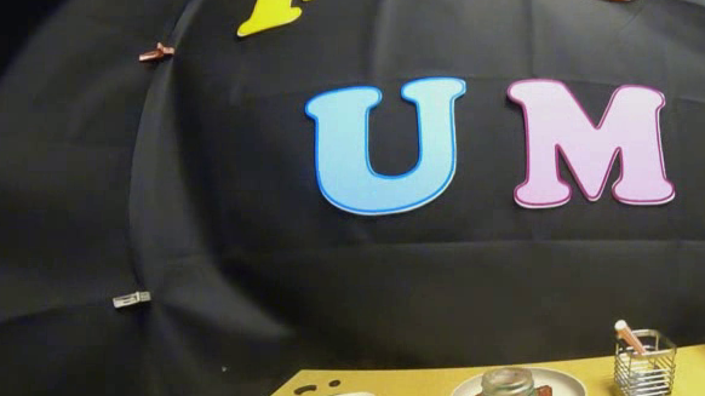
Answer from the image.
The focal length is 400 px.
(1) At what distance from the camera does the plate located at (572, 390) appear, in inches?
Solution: Depth: 17.5 in.
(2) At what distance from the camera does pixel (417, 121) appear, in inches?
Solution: Depth: 30.4 in.
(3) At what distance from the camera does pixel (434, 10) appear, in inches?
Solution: Depth: 32.8 in.
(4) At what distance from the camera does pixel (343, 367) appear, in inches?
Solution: Depth: 29.9 in.
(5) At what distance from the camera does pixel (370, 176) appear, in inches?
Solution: Depth: 30.4 in.
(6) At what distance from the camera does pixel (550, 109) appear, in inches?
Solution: Depth: 28.4 in.
